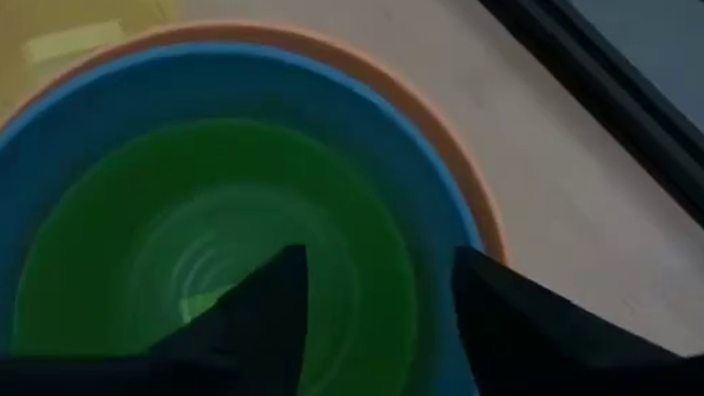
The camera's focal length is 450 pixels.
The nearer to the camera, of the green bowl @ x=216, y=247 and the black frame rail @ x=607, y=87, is the green bowl.
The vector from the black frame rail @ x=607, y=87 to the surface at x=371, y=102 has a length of 5.7 inches.
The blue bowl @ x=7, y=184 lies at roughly 4.7 inches from the camera.
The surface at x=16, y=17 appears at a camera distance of 8.1 inches.
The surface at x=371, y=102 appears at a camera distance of 5.2 inches.
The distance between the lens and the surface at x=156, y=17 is 8.4 inches.
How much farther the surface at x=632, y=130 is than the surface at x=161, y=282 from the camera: 2.1 inches.
